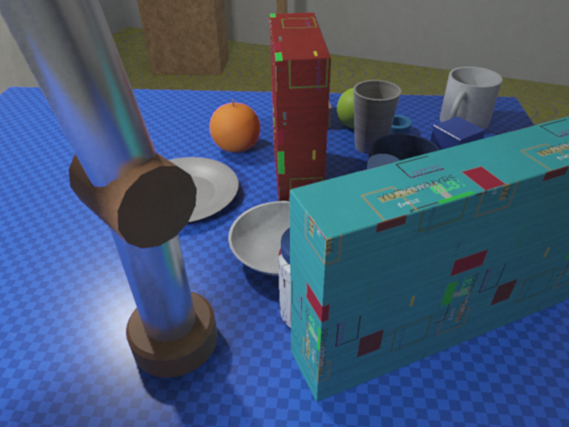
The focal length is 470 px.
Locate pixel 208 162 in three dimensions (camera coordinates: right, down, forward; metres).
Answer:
(-0.115, -0.077, 0.700)

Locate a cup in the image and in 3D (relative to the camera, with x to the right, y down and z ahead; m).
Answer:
(373, 111), at (0.129, -0.148, 0.681)

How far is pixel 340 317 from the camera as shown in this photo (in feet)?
1.14

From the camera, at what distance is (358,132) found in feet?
2.36

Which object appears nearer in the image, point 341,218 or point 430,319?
point 341,218

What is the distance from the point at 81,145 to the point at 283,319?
0.894 ft

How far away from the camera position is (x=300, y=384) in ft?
1.41

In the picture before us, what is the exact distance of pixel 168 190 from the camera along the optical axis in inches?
12.81

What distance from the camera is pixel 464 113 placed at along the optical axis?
2.520 feet

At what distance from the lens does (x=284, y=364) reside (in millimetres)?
446

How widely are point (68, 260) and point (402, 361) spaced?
0.40 m

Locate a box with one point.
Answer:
(447,246)

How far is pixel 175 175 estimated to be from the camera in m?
0.33

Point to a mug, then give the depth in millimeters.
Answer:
(471, 97), 749 millimeters

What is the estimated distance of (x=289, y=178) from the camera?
23.12 inches

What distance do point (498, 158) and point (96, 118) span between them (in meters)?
0.29

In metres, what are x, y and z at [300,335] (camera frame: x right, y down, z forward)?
(0.014, 0.107, 0.405)

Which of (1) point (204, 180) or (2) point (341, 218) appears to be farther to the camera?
(1) point (204, 180)

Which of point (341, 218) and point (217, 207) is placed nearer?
point (341, 218)

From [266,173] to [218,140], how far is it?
0.09 meters
